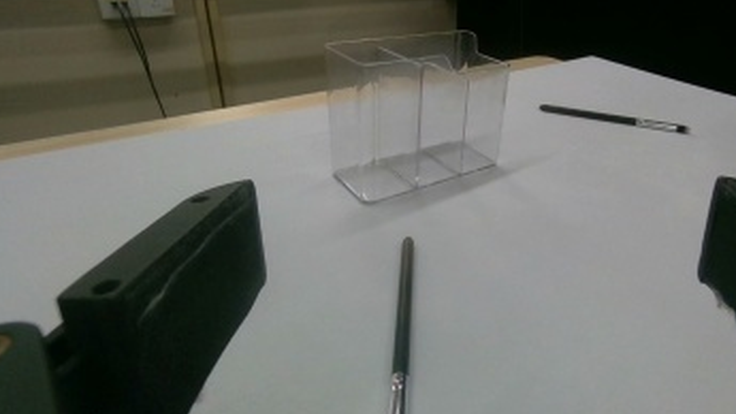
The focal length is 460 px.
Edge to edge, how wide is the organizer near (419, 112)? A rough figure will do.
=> I'd estimate 0.13 meters.
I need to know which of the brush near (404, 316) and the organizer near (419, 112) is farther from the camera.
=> I think the organizer.
